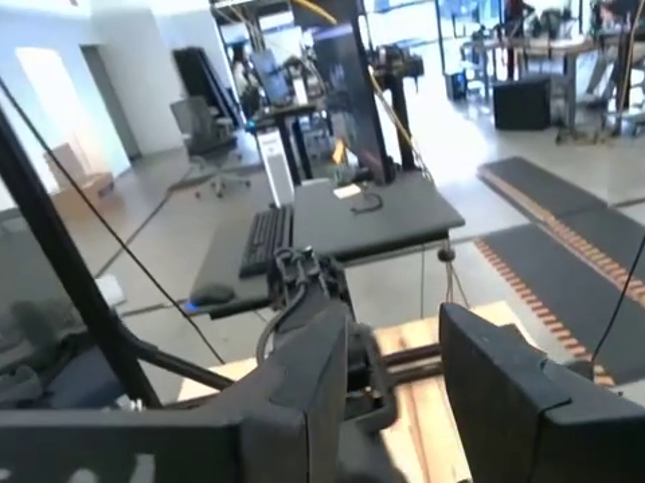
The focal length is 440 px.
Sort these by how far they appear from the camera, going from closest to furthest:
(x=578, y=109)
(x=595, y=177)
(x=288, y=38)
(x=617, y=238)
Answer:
(x=617, y=238), (x=595, y=177), (x=288, y=38), (x=578, y=109)

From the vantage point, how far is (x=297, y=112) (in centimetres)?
367.9

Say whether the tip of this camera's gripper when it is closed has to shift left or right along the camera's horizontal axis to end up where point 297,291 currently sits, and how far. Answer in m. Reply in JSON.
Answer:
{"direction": "left", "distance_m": 0.042}

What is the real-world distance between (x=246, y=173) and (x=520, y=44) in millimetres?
3668

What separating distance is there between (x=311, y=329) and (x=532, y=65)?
631.7 cm

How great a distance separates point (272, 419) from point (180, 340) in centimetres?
284.0

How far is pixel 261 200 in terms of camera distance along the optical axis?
4619 millimetres

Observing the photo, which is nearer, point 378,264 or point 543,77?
point 378,264

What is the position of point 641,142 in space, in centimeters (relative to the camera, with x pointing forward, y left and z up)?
(393.8, -305.9, 94.8)

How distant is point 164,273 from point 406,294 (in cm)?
199.1

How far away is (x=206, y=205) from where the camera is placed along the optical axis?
490.4cm

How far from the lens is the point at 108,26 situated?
227.52 inches

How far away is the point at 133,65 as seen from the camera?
19.516ft

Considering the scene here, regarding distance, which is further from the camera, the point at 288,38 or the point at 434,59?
the point at 434,59

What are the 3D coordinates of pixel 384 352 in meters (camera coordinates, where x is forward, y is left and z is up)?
(0.929, -0.135, -0.238)

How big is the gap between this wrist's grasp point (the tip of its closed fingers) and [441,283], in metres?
2.594

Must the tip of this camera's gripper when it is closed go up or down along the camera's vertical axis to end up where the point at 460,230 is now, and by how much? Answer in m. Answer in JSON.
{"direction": "up", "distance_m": 0.104}

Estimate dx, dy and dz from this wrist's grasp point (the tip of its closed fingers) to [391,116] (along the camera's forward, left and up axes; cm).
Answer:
(112.4, -17.9, 37.6)

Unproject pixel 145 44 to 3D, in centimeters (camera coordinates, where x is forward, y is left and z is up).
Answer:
(576.2, 224.3, 251.7)

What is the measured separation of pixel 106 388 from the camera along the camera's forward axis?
159.1 cm

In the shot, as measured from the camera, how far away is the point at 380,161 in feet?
3.387

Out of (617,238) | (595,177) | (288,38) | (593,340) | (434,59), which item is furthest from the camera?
(434,59)

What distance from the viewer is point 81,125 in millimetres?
5785

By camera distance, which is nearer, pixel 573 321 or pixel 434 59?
pixel 573 321

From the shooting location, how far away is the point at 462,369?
0.291 ft

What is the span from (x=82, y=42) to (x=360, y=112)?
20.148 ft

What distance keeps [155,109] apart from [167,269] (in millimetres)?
3387
